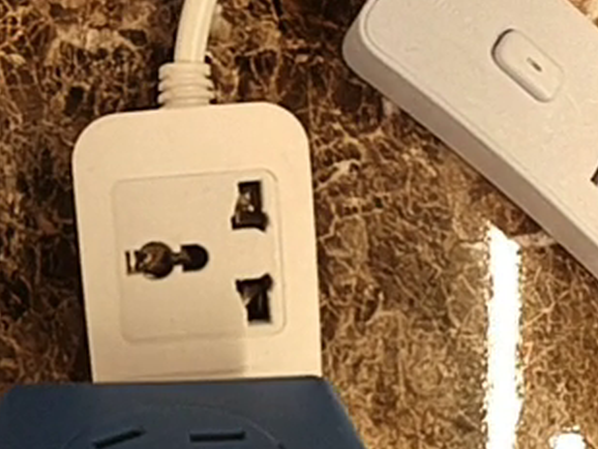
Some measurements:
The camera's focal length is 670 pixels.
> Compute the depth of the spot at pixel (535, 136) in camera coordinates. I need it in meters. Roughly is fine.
0.15 m
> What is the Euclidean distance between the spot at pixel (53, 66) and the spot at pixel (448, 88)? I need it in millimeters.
96 mm
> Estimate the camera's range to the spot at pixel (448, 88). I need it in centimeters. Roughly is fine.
14 cm
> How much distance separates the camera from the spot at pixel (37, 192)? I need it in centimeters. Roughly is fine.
16 cm
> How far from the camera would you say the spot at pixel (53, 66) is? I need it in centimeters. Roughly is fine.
16 cm
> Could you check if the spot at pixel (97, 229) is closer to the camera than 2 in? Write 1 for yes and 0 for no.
0
